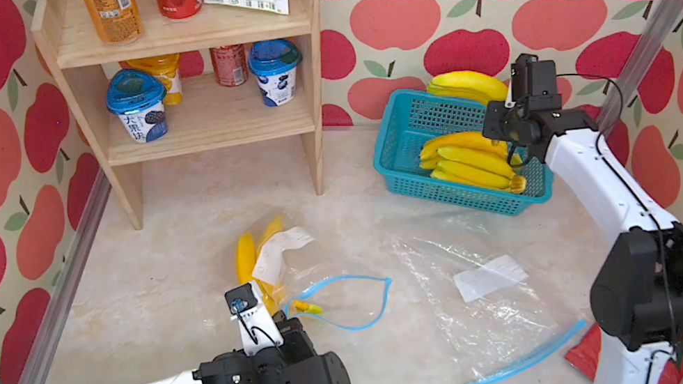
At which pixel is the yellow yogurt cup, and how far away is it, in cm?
(165, 67), 90.5 cm
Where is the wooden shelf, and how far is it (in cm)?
(210, 119), 97.4 cm
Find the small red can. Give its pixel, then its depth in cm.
(230, 64), 96.2 cm
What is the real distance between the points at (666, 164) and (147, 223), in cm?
106.1
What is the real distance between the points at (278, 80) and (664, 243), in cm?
63.8
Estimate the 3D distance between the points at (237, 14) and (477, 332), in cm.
66.6
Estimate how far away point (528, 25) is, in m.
1.063
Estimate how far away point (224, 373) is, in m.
0.537
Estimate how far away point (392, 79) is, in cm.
116.6
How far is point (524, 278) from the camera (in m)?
0.873
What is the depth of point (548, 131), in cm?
67.4
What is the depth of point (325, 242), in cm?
104.2
